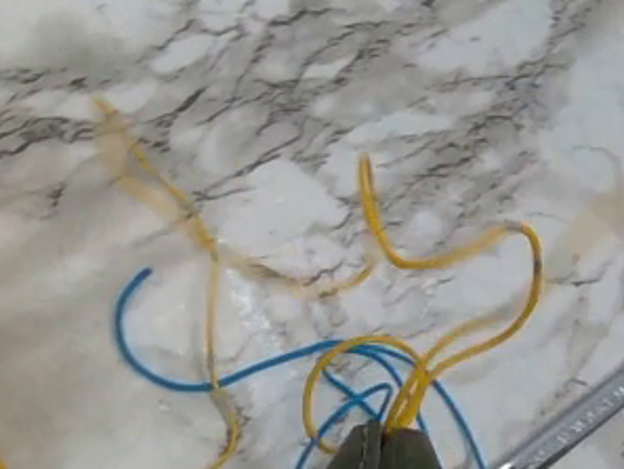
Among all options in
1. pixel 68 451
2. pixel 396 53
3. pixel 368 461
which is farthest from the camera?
pixel 396 53

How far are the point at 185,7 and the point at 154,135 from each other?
47 millimetres

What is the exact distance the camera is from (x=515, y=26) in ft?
1.096

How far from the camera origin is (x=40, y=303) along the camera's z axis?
236 millimetres

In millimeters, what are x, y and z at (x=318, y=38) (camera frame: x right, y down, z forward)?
(3, -66, 297)

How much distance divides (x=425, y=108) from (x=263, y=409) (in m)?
0.127

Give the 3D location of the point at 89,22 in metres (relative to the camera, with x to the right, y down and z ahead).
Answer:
(-0.066, -0.063, 0.270)

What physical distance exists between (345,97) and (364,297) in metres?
0.071

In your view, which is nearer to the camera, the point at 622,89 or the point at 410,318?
the point at 410,318

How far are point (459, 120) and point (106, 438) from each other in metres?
0.168

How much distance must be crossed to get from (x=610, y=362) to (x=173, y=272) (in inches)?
6.46

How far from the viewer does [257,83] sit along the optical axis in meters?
0.283

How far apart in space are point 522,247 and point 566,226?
0.024 m

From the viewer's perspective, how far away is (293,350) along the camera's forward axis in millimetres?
256

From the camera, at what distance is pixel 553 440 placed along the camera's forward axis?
27.5cm

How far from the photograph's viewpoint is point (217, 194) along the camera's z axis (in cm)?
26.5

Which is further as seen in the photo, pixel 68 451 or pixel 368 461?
pixel 68 451

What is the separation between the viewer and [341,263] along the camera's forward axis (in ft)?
0.893

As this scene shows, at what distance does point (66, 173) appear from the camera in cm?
25.1

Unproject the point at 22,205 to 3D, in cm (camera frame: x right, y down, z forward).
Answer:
(-7.9, -0.7, 24.4)

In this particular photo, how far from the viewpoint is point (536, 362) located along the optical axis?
0.939ft

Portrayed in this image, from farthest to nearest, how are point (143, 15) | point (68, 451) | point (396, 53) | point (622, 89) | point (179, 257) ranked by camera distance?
1. point (622, 89)
2. point (396, 53)
3. point (143, 15)
4. point (179, 257)
5. point (68, 451)

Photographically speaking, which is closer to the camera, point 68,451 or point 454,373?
point 68,451
